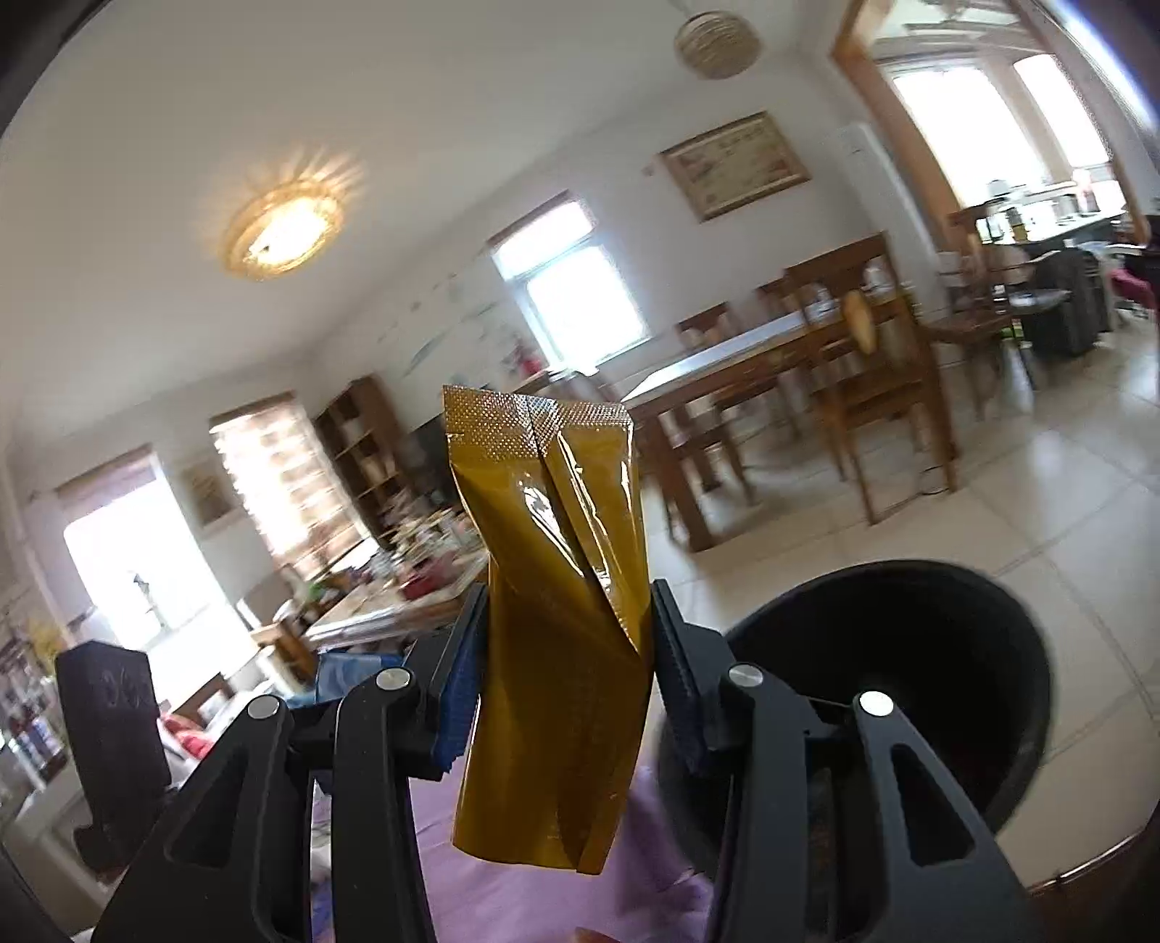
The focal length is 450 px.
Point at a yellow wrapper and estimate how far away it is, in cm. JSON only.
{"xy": [545, 473], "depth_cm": 11.5}
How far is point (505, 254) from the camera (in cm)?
335.4
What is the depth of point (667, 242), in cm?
290.4
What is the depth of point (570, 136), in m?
2.703
